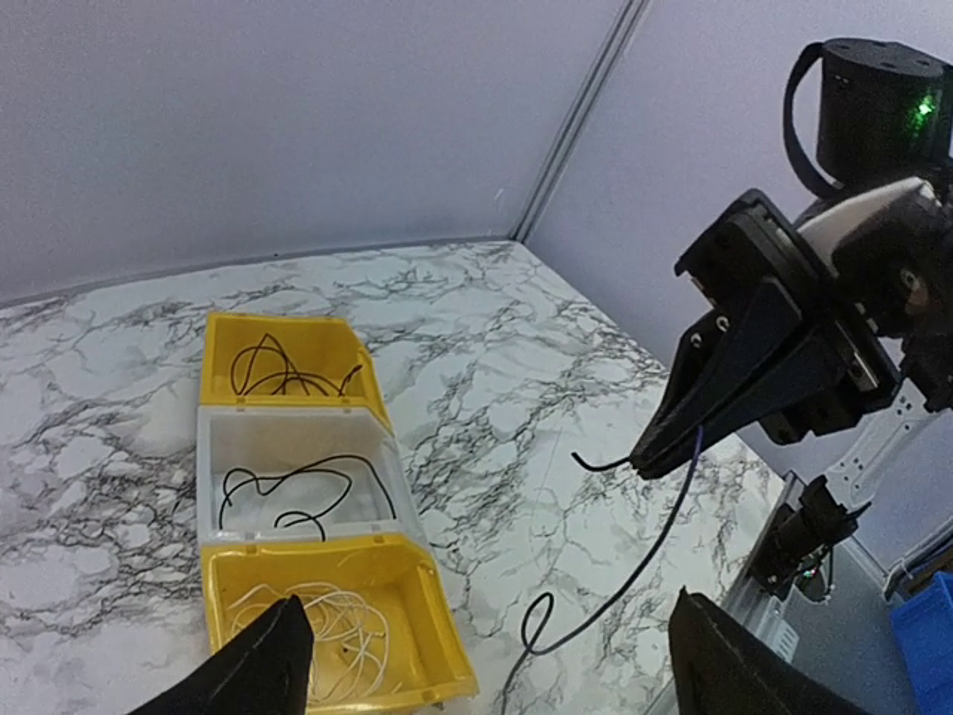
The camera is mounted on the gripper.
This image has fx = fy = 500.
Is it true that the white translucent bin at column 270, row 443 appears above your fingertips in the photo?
Yes
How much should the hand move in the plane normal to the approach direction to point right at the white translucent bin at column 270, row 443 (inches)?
Left: 7.1 inches; down: 5.2 inches
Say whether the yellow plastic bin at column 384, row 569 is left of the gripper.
Yes
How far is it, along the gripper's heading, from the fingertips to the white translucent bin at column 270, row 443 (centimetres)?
Approximately 26.6 centimetres
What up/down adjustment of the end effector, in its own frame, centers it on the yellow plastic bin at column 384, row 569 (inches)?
Down: 7.8 inches
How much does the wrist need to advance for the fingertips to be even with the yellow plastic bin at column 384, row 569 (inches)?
Approximately 7.7 inches
